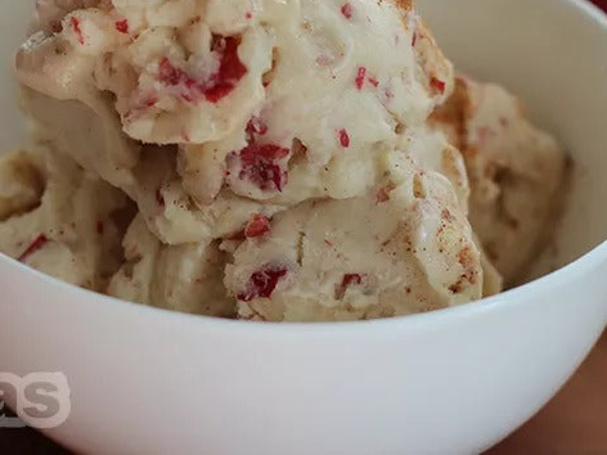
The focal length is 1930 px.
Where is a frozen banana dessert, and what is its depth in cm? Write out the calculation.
Pixel: (253, 115)
Edge pixels: (27, 43), (552, 212)
Size in the image = sqrt((552 - 27)^2 + (212 - 43)^2) = 552 px
Actual size: about 9.4 cm
Distance from the camera = focal length * actual size / size in the image = 1930 * 9.4 / 552 = 32.9 cm
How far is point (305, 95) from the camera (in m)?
0.320
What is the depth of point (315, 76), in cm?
32.0
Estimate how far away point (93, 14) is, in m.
0.320
